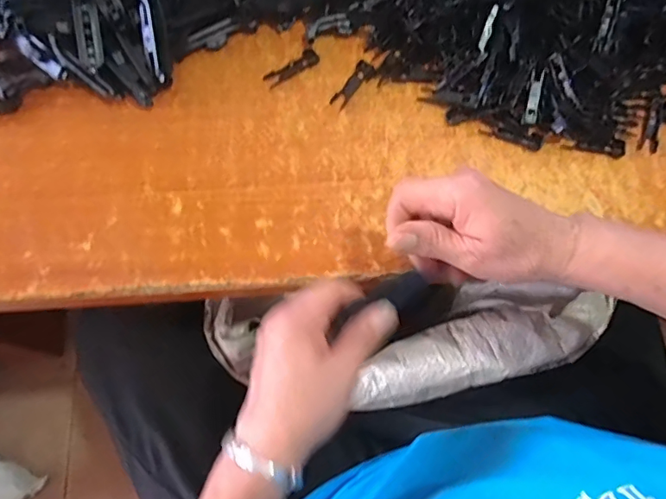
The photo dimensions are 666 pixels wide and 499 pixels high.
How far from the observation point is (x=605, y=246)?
304mm

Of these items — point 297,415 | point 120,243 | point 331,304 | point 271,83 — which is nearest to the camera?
point 297,415

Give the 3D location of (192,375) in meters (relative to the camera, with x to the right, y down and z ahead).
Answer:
(-0.140, 0.126, 0.499)

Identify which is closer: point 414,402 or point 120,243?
point 120,243

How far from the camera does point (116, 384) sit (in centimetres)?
46.9

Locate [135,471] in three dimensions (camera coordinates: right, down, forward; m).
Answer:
(-0.180, 0.203, 0.456)

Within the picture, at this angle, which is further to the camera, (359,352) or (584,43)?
(584,43)

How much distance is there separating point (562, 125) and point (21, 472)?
97.7 cm

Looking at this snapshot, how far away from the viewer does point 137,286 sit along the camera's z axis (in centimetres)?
39.9

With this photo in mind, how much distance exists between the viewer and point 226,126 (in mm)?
447

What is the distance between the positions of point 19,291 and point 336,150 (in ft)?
0.924

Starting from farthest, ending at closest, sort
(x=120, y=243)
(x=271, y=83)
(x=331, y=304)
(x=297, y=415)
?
(x=271, y=83) > (x=120, y=243) > (x=331, y=304) > (x=297, y=415)

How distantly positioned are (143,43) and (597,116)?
0.407m

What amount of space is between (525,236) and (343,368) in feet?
0.457

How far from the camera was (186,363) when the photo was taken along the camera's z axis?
50.1 centimetres

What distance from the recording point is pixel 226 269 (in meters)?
0.403

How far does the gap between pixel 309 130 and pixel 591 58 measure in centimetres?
25.3

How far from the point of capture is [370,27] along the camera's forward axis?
0.471 meters

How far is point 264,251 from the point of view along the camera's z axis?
16.09 inches

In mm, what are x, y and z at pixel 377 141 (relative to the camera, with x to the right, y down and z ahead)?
(39, -97, 445)

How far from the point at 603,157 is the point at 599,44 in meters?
0.097

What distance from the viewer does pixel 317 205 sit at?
42.3cm

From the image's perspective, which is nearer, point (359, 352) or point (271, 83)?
point (359, 352)
